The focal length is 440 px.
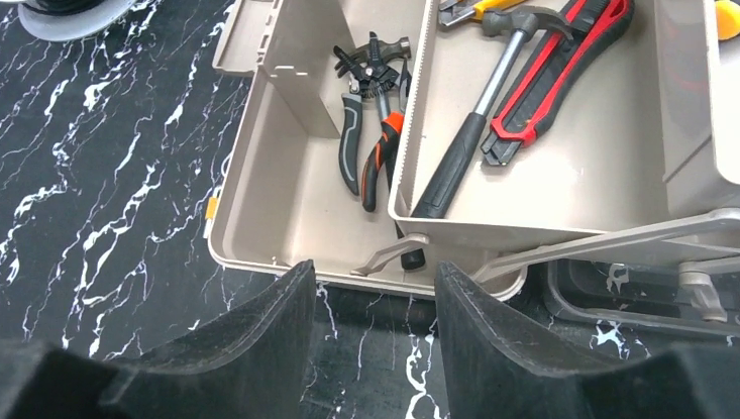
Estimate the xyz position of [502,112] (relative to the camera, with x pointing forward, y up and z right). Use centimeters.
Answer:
(26.2, 5.8, 8.0)

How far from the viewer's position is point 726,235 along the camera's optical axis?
193mm

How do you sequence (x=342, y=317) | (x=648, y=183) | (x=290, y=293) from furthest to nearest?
1. (x=342, y=317)
2. (x=648, y=183)
3. (x=290, y=293)

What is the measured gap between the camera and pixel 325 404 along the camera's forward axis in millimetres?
356

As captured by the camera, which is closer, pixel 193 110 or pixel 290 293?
pixel 290 293

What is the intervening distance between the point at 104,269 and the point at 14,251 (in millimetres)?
117

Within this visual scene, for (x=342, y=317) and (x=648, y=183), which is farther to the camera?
(x=342, y=317)

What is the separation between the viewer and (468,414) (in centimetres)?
9.3

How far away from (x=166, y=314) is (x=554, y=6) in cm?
41.4

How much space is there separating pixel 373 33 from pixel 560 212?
0.963 feet

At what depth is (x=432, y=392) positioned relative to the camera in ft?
1.131

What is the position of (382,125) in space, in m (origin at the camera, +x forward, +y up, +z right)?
(0.406, 0.077, 0.011)

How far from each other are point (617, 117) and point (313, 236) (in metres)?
0.264

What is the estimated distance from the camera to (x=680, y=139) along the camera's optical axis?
173 mm

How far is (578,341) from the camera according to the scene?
339 mm

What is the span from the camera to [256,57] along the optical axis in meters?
0.381

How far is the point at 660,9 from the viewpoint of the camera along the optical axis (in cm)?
20.7

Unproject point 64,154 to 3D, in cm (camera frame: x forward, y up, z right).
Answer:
(50.8, 6.3, -35.2)

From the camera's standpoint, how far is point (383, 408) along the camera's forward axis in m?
0.347

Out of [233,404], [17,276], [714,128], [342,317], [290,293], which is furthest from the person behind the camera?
[17,276]

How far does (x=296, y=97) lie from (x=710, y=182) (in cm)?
31.1

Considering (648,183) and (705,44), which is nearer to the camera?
(705,44)

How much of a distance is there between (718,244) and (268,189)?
0.994 ft
